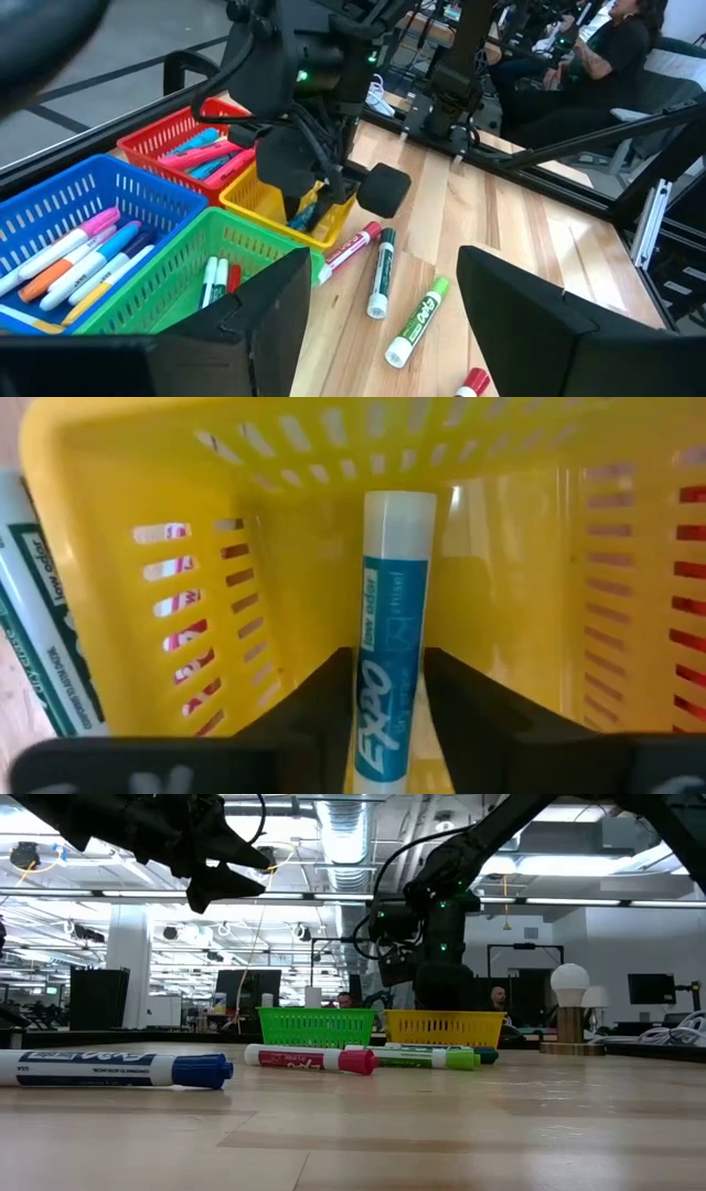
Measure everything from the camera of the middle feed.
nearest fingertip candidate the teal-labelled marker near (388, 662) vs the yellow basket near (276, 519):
the teal-labelled marker
